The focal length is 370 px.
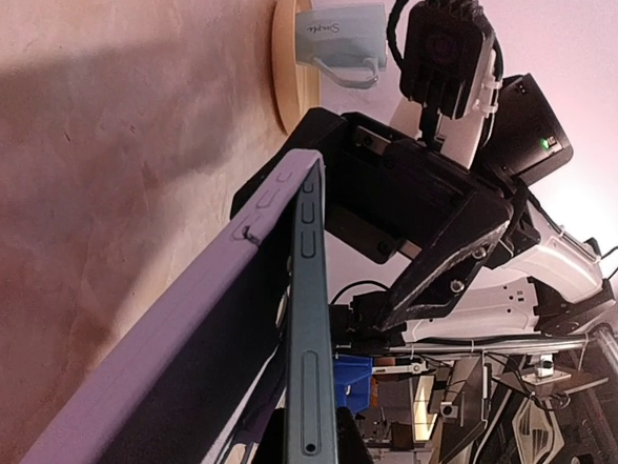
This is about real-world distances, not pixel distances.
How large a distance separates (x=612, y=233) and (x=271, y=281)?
2.810 ft

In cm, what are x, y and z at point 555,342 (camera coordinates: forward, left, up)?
(75.5, -61.4, -27.1)

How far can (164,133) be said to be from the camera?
0.512ft

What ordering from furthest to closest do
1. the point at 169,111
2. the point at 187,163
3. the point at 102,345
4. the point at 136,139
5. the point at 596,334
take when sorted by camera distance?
the point at 596,334
the point at 187,163
the point at 169,111
the point at 136,139
the point at 102,345

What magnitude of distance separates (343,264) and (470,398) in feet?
1.498

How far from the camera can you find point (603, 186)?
1.927 ft

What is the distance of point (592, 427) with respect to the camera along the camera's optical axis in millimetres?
2268

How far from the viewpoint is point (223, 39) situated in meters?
0.215

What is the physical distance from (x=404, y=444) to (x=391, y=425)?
256mm

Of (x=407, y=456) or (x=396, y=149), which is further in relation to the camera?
(x=407, y=456)

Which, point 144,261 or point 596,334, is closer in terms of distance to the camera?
point 144,261

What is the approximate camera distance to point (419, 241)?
19.5 cm

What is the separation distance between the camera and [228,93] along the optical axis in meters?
0.233

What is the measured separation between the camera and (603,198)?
59.8 cm

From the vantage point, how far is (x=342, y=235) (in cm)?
21.8

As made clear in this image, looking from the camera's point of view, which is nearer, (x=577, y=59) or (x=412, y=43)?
(x=412, y=43)

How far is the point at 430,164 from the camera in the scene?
0.175m

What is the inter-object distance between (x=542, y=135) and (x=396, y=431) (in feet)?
13.121

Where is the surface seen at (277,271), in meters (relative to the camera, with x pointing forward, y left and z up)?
(0.104, 0.009, -0.011)

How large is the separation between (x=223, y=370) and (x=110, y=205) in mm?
76

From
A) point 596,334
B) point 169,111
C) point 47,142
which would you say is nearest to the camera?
point 47,142

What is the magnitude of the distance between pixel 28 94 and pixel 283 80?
0.276 m

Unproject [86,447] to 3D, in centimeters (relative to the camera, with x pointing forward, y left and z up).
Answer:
(4.2, 3.3, -3.2)
